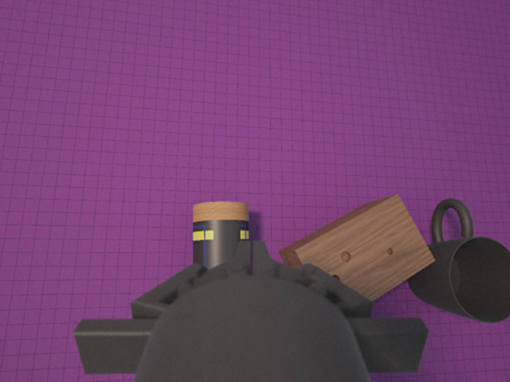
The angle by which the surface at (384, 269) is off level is 0 degrees.
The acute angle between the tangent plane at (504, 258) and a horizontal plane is 89 degrees.
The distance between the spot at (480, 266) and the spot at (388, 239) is 12.3 cm.
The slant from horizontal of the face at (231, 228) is 16 degrees.
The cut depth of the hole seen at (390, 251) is 0.4 cm.
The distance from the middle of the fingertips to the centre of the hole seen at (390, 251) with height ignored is 14.1 cm.
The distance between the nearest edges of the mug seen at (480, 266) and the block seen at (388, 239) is 0.7 cm.
